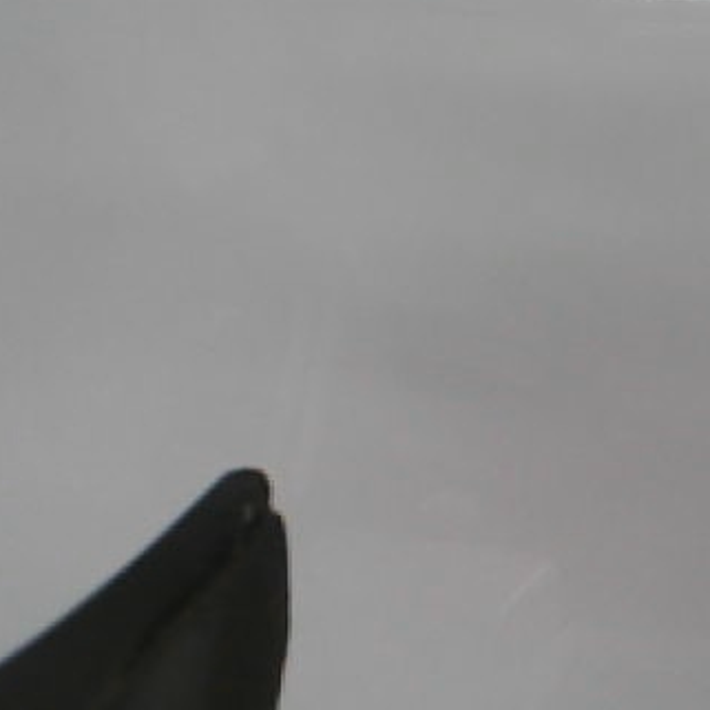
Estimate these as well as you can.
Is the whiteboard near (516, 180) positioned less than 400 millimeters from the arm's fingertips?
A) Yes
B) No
A
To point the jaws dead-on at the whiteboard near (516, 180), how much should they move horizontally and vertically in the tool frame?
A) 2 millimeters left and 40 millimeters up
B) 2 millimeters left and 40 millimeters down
B
